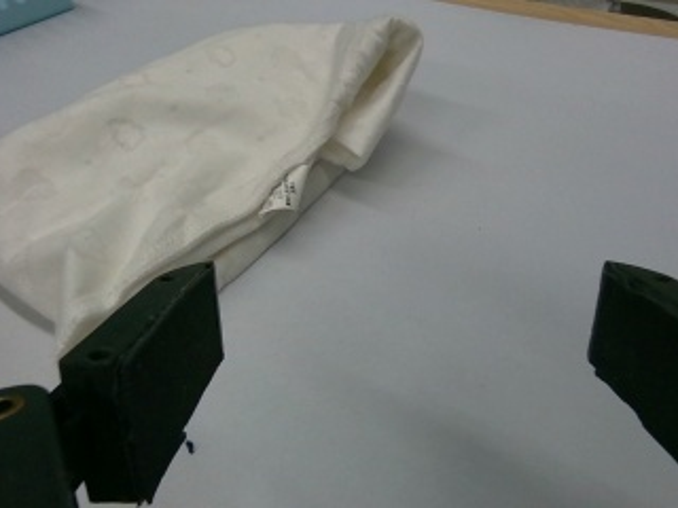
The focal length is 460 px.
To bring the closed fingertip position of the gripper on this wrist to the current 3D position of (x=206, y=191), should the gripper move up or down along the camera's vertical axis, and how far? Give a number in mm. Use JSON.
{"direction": "up", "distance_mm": 34}

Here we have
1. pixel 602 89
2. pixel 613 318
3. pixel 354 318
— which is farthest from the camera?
pixel 602 89

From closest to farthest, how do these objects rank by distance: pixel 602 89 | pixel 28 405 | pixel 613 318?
pixel 28 405 < pixel 613 318 < pixel 602 89

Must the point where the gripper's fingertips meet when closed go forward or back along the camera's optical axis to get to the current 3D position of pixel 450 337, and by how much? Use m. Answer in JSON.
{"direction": "forward", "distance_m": 0.042}

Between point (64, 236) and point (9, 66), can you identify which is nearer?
point (64, 236)

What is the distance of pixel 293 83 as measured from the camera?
0.218 m

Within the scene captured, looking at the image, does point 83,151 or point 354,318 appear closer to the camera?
point 354,318

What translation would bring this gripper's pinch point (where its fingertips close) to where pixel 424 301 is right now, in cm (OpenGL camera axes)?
(1.6, -0.9, -5.4)

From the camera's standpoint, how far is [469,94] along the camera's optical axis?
0.869 ft

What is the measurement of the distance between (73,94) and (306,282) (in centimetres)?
23.5

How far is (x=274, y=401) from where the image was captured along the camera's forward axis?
0.145 meters

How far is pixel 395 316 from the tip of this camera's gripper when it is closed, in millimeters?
53

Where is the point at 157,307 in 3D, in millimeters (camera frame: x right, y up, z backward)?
(-29, -9, -77)

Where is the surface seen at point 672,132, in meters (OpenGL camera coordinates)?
(0.170, 0.062, -0.223)

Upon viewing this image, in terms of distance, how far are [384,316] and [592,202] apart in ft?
0.355

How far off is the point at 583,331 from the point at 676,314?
84mm

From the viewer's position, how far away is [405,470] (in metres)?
0.126

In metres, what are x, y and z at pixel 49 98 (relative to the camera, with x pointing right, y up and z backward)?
(-0.185, 0.100, -0.303)

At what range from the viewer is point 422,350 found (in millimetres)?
152

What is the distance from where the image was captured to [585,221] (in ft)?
0.612

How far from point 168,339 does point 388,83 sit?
0.537ft

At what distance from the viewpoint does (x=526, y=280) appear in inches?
6.61

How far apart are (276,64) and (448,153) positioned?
95mm

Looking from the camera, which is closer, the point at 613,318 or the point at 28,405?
the point at 28,405

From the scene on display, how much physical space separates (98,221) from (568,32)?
1.047 feet

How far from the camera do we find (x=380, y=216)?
7.83 inches

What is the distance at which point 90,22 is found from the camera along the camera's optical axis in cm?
39.9
